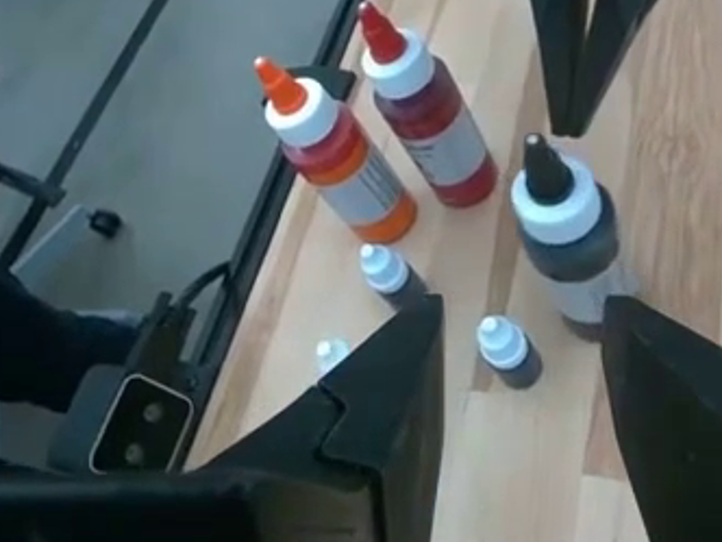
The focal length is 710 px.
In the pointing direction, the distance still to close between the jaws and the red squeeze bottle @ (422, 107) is 19.5 centimetres.
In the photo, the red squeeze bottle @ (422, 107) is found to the left of the gripper.
